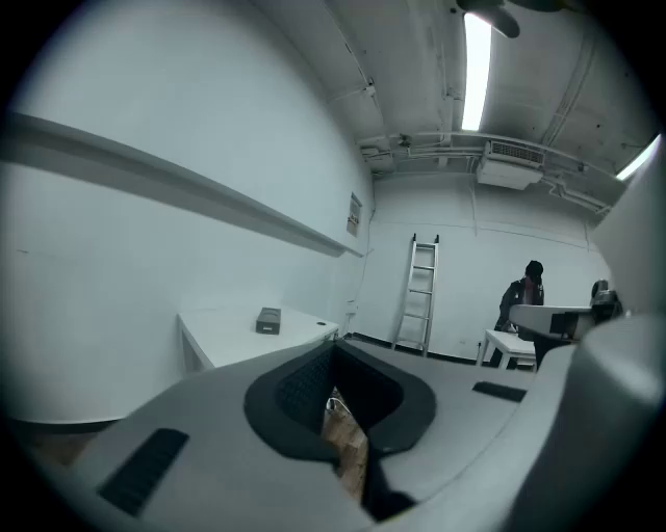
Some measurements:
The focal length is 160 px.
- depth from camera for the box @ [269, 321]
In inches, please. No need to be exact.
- 29 inches.
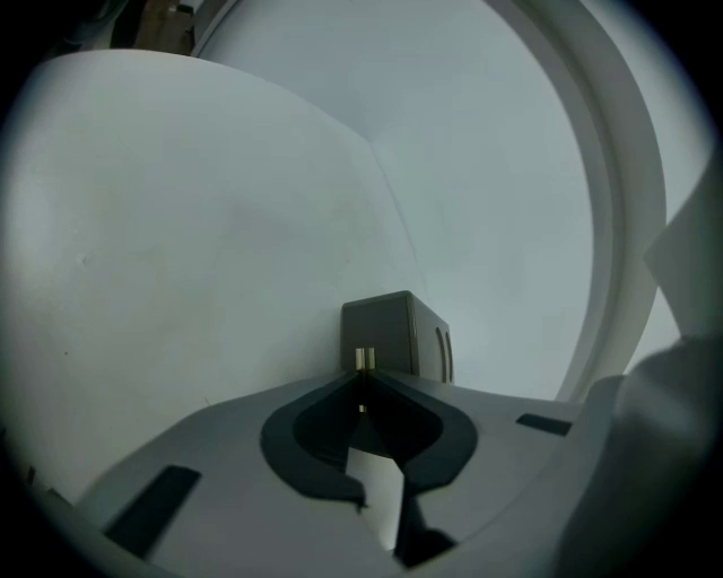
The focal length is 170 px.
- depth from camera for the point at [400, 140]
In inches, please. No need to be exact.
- 14 inches.
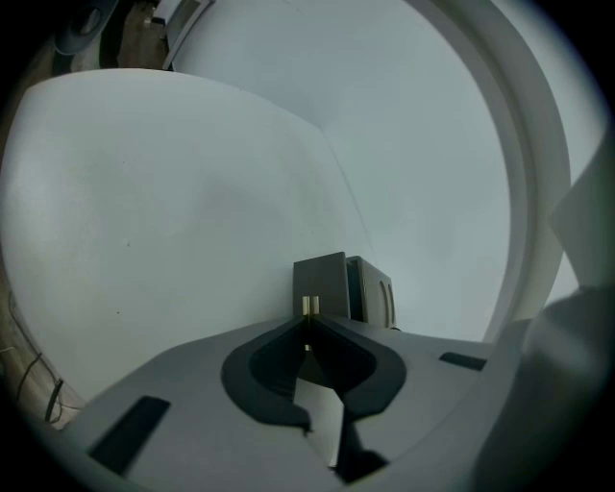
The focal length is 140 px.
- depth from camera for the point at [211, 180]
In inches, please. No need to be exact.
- 4 inches.
